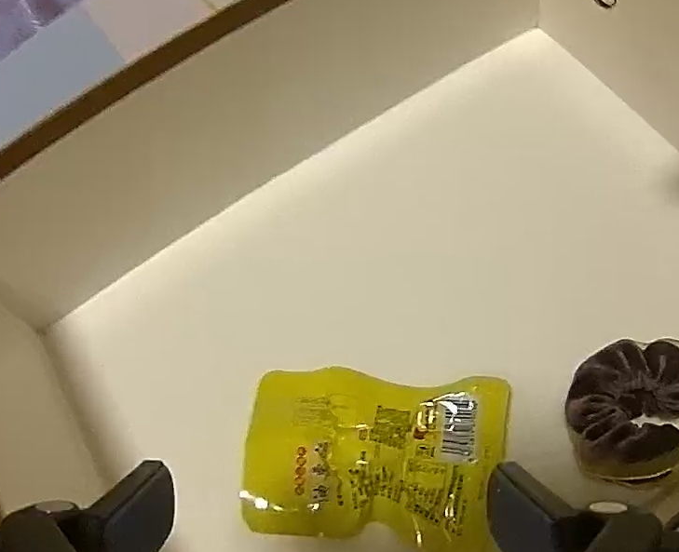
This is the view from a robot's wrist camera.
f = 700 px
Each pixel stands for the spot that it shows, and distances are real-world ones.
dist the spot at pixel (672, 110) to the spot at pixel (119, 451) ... 32.1 cm
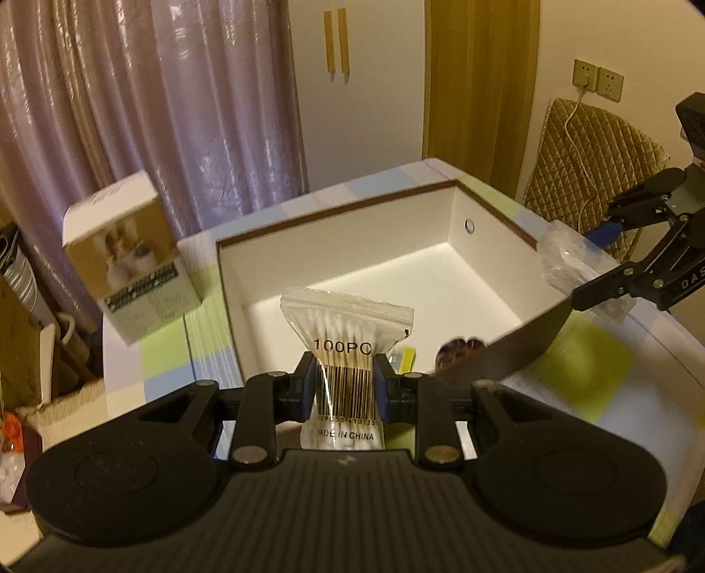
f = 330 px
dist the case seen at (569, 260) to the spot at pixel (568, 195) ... 84.9 cm
